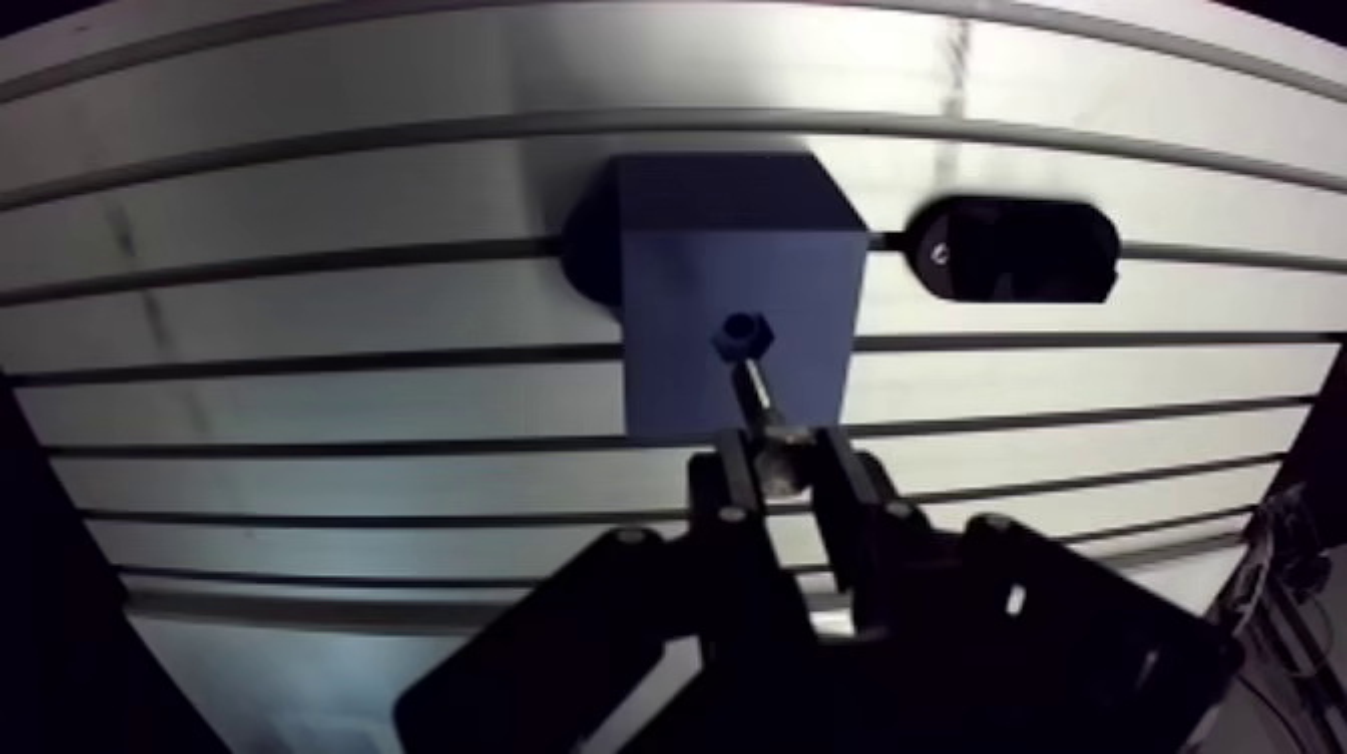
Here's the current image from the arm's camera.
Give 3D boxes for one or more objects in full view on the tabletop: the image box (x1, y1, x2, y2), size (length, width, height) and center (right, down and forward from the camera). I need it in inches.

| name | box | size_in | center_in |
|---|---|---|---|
| black oval plastic part | [906, 197, 1120, 303] | [3.9, 1.5, 1.6] | [5.7, -2.1, 11.2] |

